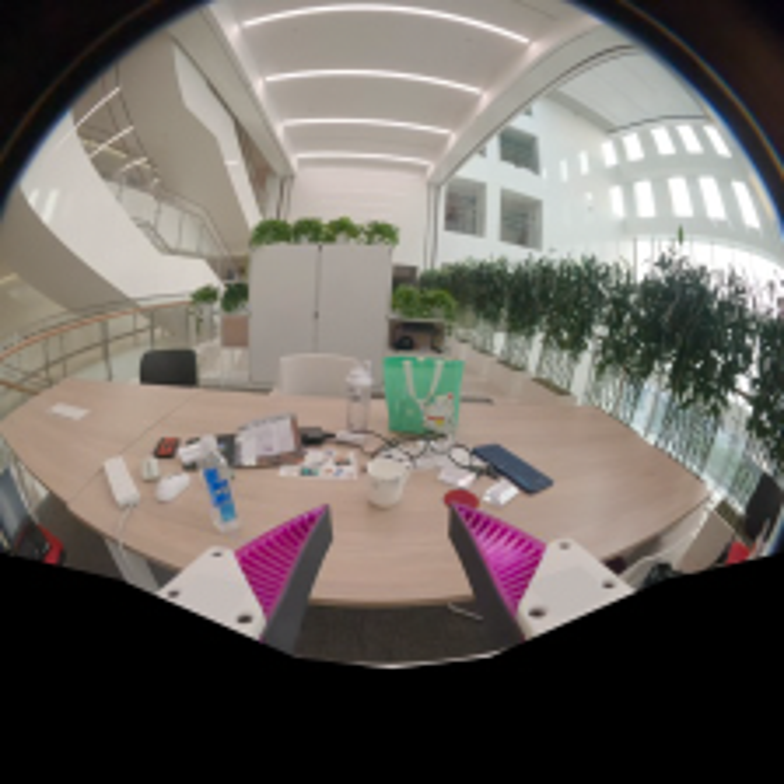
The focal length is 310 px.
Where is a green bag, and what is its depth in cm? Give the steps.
Location: (421, 393)
Opposite edges: (386, 395), (460, 395)
Size in pixels = 460 - 386 = 74 px
Real size ~ 24.9 cm
Depth = focal length * real size / size in pixels = 310 * 24.9 / 74 = 104.3 cm
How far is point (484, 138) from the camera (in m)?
4.516
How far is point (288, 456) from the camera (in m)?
0.812
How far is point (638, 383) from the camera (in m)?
2.113
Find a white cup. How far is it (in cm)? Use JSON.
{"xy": [386, 477], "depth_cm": 64.0}
